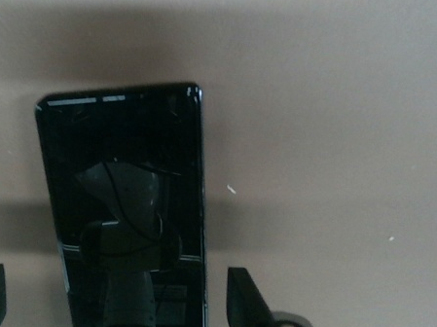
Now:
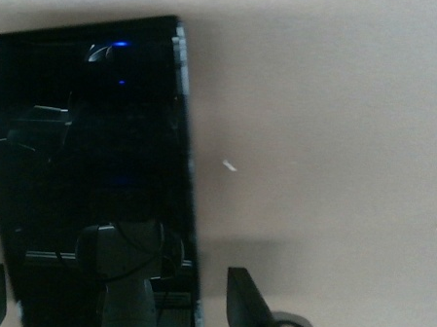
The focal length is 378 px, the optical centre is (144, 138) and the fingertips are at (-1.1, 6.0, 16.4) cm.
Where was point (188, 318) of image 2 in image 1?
[183, 311]
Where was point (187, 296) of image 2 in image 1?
[183, 289]
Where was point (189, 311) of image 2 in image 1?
[185, 305]
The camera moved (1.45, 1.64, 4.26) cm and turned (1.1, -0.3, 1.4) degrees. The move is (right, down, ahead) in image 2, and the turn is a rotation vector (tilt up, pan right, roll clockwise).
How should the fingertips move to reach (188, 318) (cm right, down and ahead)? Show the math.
Match in image 1: (183, 311)
Lens distortion: small
Corrected for the turn = (183, 311) rotated by (-1.1, 0.3, -1.4) degrees = (190, 319)
Disparity in x = 190 - 188 = 2 px, too small to triangulate
Depth ≈ 14.8 cm
Right of the camera = (x - centre x) * depth / focal length = (188 - 144) * 14.8 / 378 = 1.7 cm
Down from the camera = (y - centre y) * depth / focal length = (318 - 138) * 14.8 / 378 = 7.0 cm
From the fingertips = (right, down, depth) - fingertips = (1.7, 7.0, 14.8) - (-1.1, 6.0, 16.4) = (2.8, 1.0, -1.6) cm
Between the fingers? maybe
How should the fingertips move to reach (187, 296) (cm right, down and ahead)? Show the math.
Match in image 1: (183, 289)
Lens distortion: small
Corrected for the turn = (183, 289) rotated by (-1.1, 0.3, -1.4) degrees = (189, 297)
Disparity in x = 189 - 187 = 2 px, too small to triangulate
Depth ≈ 14.4 cm
Right of the camera = (x - centre x) * depth / focal length = (187 - 144) * 14.4 / 378 = 1.6 cm
Down from the camera = (y - centre y) * depth / focal length = (296 - 138) * 14.4 / 378 = 6.0 cm
From the fingertips = (right, down, depth) - fingertips = (1.6, 6.0, 14.4) - (-1.1, 6.0, 16.4) = (2.7, 0.0, -2.0) cm
Between the fingers? maybe
